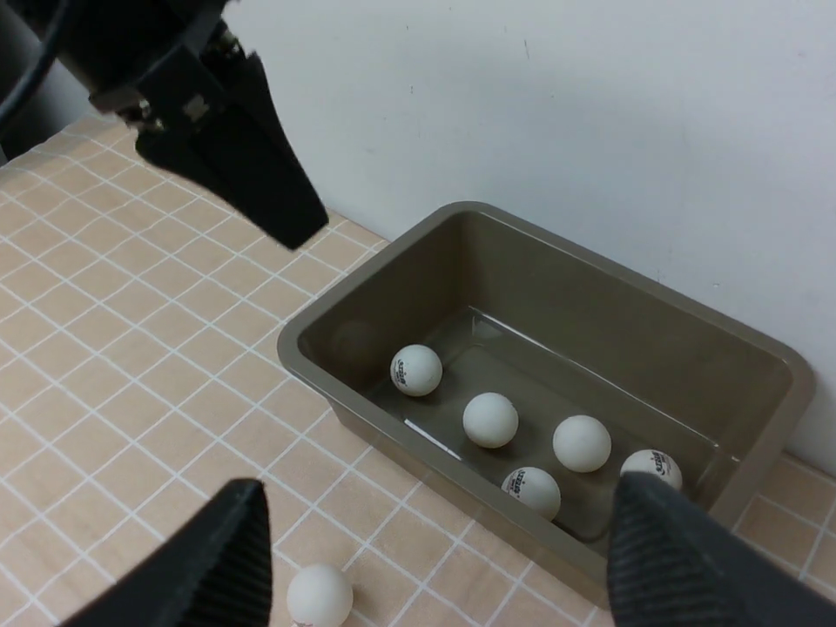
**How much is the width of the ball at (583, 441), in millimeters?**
39 millimeters

